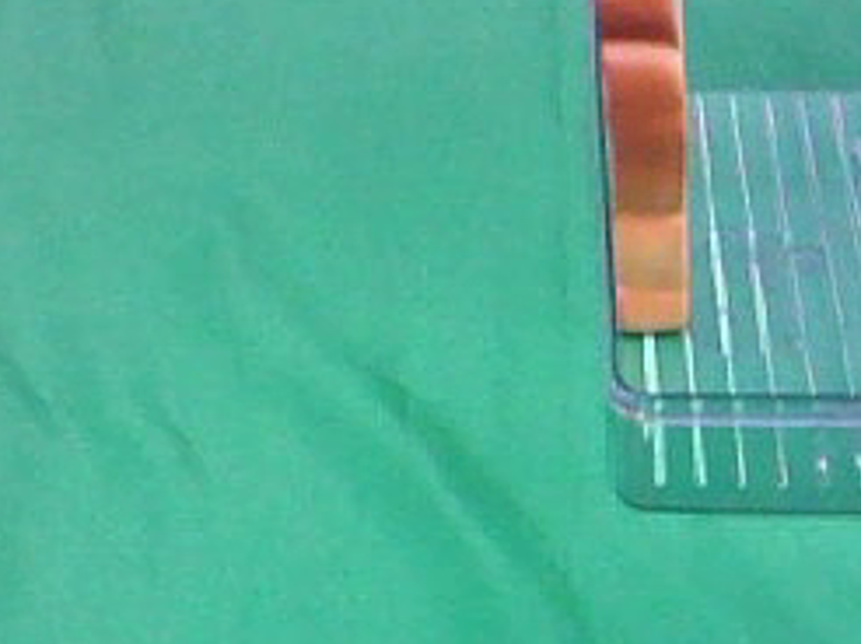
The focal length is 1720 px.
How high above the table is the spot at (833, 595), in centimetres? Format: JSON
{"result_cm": 0.0}
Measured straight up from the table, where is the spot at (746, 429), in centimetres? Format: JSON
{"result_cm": 2.4}
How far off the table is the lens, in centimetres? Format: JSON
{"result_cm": 36.6}
